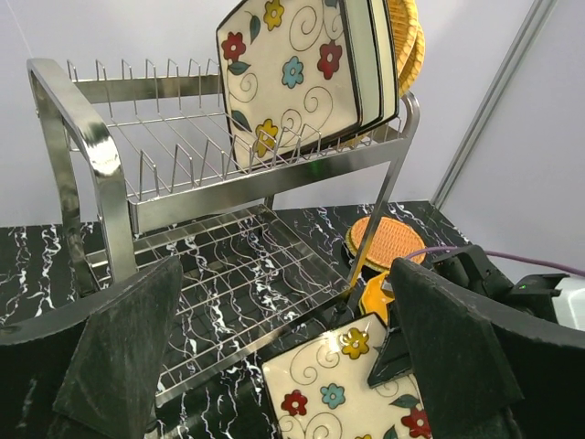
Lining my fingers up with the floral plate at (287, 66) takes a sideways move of 0.8 cm left.
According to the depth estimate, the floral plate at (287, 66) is 41.8 cm from the camera.
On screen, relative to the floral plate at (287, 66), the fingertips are lower.
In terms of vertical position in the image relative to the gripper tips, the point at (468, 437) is further down.
